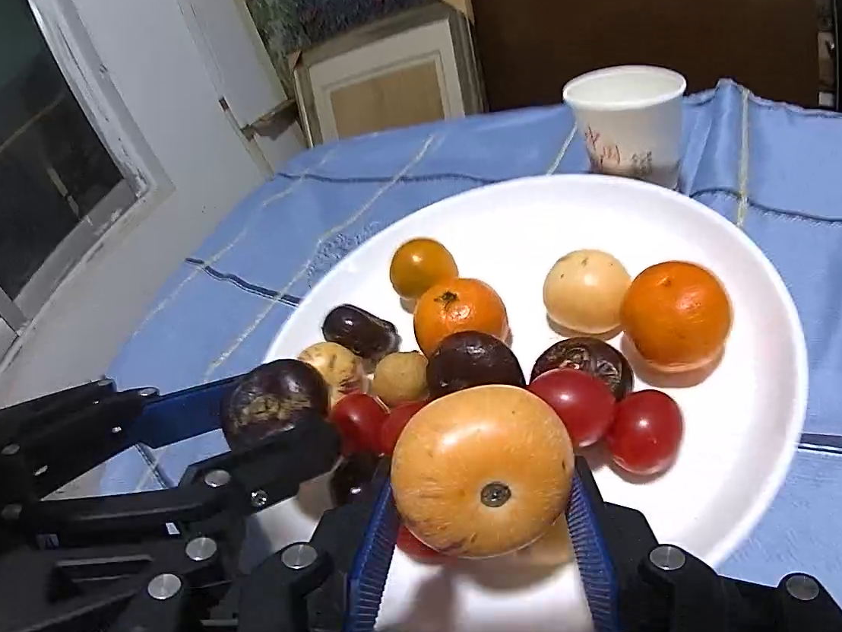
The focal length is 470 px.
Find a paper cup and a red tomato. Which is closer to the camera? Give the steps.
Paper cup: at (627, 108), depth ≈ 21.8 cm
Red tomato: at (648, 423), depth ≈ 15.4 cm
Comparison: 15.4 < 21.8
Closer to the camera: red tomato
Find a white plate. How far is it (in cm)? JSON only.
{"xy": [504, 235], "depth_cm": 28.0}
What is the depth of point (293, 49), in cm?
124.7
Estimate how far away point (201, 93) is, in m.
1.047
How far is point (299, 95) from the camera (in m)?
1.273
